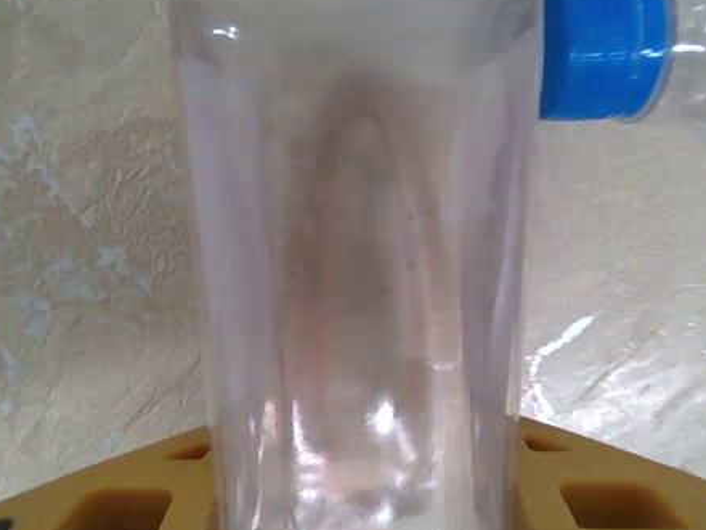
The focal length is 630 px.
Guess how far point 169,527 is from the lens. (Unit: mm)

66

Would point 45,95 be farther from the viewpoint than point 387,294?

yes

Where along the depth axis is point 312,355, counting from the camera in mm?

71

